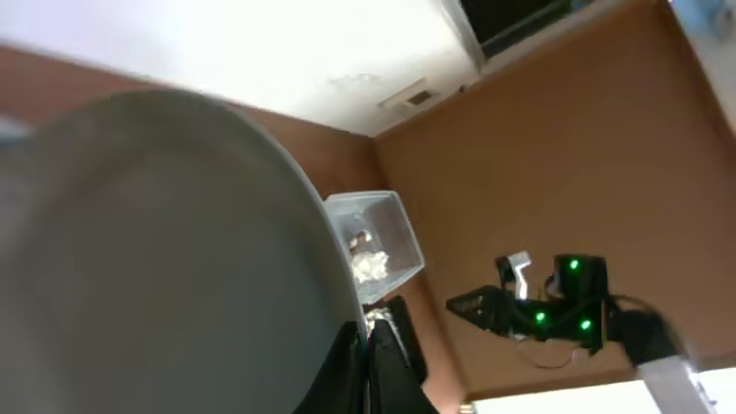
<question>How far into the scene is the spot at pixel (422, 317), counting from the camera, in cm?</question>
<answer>99 cm</answer>
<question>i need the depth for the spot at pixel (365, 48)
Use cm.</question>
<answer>65 cm</answer>
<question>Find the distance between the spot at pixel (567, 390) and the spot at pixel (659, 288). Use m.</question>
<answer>0.36 m</answer>
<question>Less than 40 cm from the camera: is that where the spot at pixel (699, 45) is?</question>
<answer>no</answer>
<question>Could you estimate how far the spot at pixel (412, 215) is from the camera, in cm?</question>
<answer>116 cm</answer>
